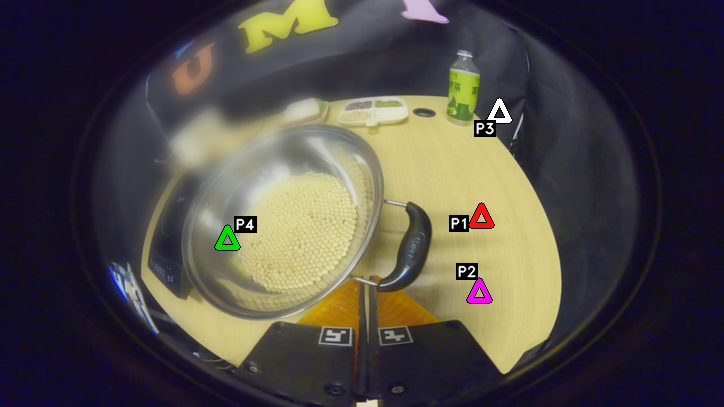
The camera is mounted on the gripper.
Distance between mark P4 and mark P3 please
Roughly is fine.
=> Mark P3 lies at a distance from mark P4 of about 37 inches.
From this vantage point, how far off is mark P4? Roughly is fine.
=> The camera sees mark P4 at a depth of 8 inches.
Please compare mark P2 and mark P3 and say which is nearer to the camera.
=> In this photo, of mark P2 and mark P3, the one closer to the camera is mark P2.
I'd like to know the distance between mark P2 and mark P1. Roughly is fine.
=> Mark P2 and mark P1 sit about 4 inches from each other.
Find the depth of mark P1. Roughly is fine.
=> Along the camera's viewing axis, mark P1 is 8 inches out.
